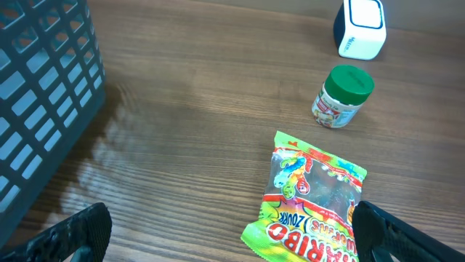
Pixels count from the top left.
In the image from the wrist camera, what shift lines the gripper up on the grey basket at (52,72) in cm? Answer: 19.6 centimeters to the left, then 1.8 centimeters up
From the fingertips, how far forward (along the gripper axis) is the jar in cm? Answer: about 26.0 centimeters
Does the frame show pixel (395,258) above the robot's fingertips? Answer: no
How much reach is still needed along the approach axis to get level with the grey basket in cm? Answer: about 18.4 centimeters
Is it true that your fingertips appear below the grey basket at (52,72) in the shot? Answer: yes
